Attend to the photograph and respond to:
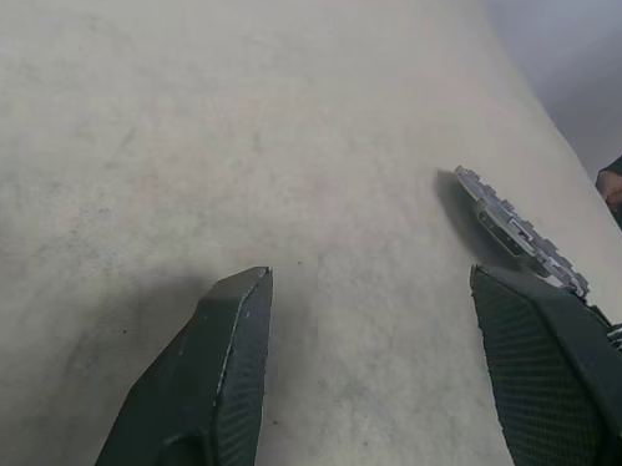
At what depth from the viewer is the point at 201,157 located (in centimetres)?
13.4

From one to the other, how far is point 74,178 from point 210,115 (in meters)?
0.052

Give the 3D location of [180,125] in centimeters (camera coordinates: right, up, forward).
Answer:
(-3.6, 3.0, 13.6)

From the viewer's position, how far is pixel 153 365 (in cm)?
7.7

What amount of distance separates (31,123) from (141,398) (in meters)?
0.070

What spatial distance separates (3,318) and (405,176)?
0.162 meters

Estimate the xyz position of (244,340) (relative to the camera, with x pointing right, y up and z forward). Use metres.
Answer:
(-0.012, -0.020, 0.089)

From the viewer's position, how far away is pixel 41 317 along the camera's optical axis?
0.282 ft

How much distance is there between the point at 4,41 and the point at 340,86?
13.5cm

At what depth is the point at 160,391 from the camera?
71 mm

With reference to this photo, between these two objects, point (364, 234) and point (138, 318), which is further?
point (364, 234)

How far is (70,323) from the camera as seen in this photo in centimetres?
8.8

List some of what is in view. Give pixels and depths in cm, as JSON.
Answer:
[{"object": "lid", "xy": [516, 234], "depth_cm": 20.2}]

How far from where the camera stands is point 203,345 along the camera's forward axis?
0.261 ft

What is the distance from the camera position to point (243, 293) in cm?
9.7

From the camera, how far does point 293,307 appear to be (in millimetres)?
124

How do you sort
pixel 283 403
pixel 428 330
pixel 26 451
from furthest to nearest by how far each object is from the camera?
1. pixel 428 330
2. pixel 283 403
3. pixel 26 451

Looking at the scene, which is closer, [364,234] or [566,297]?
[566,297]
